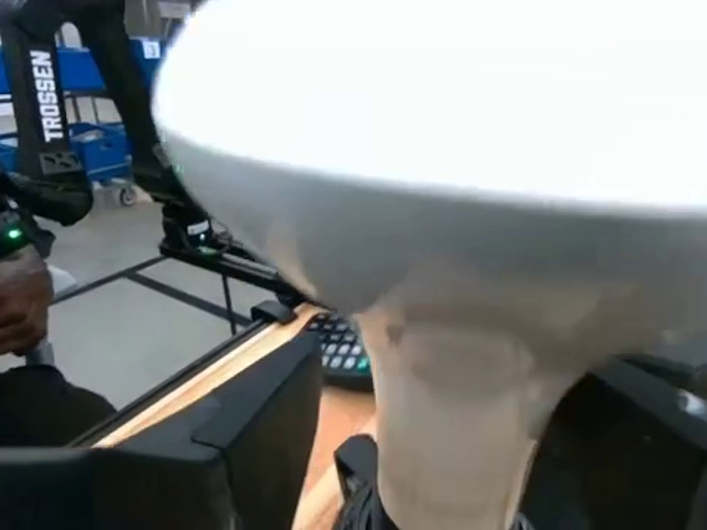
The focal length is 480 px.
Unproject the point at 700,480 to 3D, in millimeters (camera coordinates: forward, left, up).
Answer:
(56, -43, -27)

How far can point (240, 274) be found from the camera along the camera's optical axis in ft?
2.26

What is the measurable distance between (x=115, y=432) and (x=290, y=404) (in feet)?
1.38

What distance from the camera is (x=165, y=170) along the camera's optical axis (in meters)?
0.68

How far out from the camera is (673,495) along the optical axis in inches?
2.38

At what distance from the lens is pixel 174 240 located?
740mm

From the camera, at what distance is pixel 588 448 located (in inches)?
3.19

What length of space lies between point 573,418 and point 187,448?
0.07 metres

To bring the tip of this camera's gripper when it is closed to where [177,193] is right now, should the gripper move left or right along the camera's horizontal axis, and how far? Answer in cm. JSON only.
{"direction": "left", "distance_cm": 26.7}

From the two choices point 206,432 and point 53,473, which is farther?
point 206,432

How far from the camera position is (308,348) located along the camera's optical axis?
0.10 m

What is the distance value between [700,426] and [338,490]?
0.35 meters

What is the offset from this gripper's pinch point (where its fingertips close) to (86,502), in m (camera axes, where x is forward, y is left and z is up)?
(-0.071, 0.038, 0.001)

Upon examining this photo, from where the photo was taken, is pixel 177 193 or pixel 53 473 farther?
pixel 177 193

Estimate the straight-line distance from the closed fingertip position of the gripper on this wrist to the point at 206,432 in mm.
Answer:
59

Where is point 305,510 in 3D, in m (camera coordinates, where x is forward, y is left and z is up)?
(0.356, 0.035, -0.183)

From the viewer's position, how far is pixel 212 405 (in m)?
0.07

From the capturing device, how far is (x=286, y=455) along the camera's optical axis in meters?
0.08

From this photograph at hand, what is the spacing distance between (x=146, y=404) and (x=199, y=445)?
0.45 meters

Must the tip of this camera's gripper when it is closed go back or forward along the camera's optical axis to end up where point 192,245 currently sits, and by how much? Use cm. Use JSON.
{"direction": "forward", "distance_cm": 62.4}

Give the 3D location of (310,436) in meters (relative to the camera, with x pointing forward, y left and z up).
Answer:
(0.095, 0.008, -0.034)

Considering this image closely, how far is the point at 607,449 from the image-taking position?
7.5 cm

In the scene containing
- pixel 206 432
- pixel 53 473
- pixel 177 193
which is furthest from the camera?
pixel 177 193

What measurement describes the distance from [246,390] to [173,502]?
0.03m

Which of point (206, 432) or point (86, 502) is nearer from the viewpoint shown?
point (86, 502)

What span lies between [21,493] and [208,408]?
33 mm

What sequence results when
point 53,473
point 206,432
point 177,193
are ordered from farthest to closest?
point 177,193
point 206,432
point 53,473
